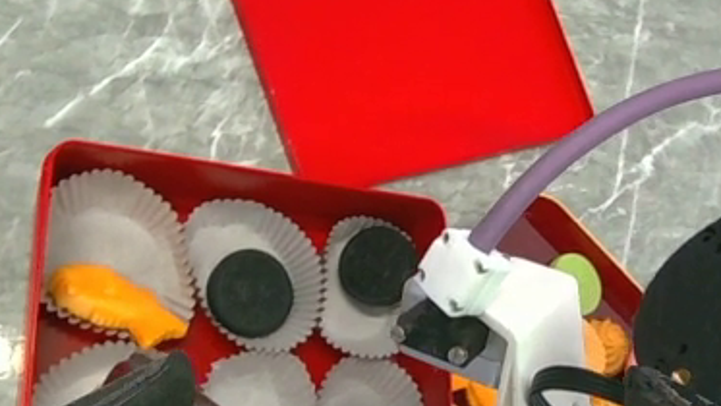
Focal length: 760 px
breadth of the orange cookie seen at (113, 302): 2.3 centimeters
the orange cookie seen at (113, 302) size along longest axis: 6.4 centimeters
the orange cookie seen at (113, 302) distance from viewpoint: 34.7 centimeters
